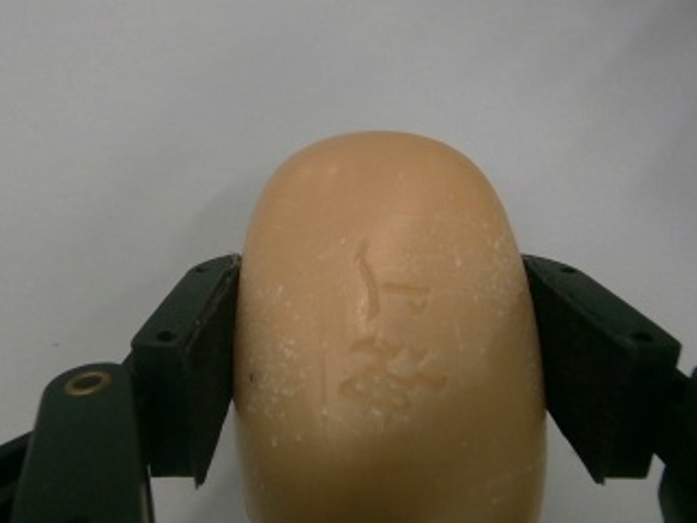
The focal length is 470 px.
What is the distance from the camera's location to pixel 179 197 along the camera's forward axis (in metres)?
0.148

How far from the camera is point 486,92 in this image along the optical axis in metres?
0.166

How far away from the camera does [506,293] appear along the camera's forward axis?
8.1 centimetres

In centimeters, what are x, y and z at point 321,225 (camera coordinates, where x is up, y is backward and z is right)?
(0.6, -8.1, -0.5)

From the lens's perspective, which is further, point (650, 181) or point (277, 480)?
point (650, 181)

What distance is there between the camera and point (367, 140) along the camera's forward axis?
92 millimetres

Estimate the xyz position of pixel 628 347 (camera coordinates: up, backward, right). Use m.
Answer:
(-0.012, -0.067, 0.039)

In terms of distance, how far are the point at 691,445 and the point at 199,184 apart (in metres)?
0.136

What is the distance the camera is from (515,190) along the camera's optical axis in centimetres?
15.3

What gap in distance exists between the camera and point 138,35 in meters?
0.171

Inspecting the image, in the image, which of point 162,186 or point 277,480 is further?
point 162,186

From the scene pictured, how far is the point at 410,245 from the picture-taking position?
78mm

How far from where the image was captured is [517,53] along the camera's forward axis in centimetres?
17.3

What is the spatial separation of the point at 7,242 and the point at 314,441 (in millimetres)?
127

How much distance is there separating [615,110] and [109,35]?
0.601ft

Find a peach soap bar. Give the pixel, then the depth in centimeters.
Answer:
[386, 327], 7.2 centimeters

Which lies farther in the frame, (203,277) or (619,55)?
(619,55)

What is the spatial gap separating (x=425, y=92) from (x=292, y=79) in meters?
0.047
